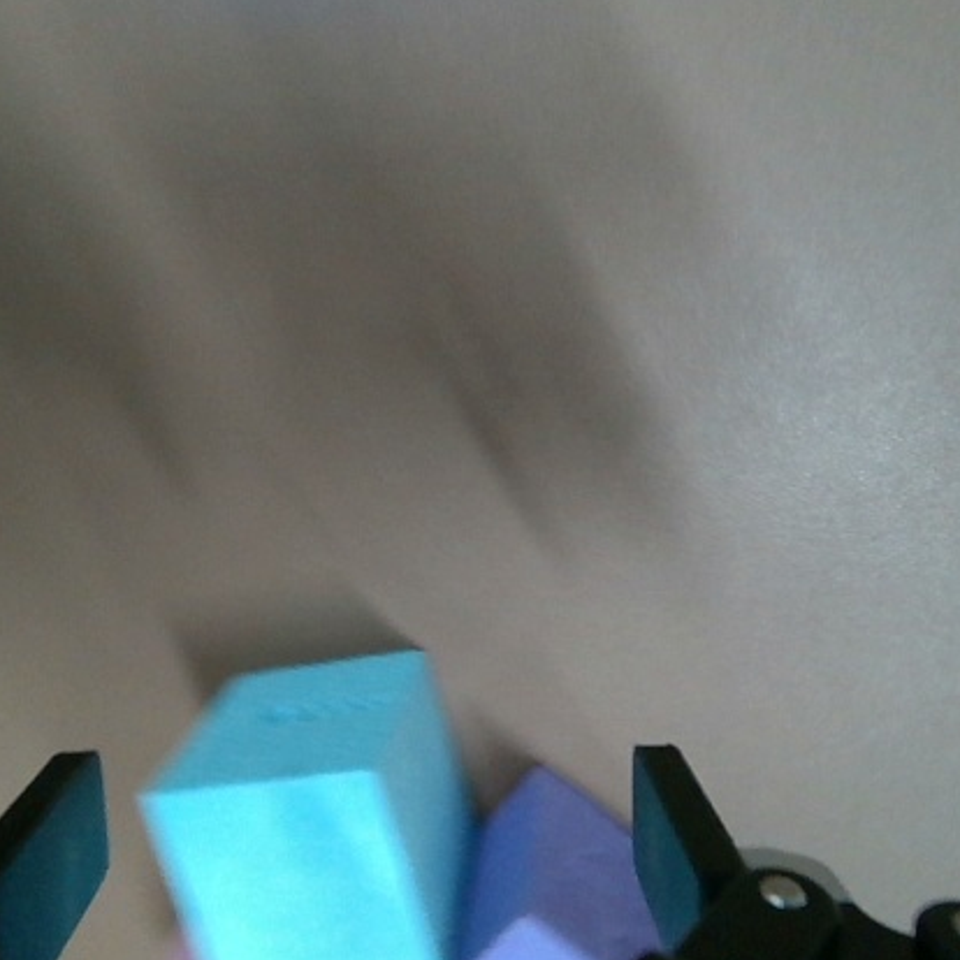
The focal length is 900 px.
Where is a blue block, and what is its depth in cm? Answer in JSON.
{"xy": [309, 819], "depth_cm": 20.4}
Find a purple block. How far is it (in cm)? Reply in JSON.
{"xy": [555, 912], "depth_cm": 20.4}
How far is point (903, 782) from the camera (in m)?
0.232
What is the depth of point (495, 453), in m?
0.235
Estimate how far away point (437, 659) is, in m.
0.252
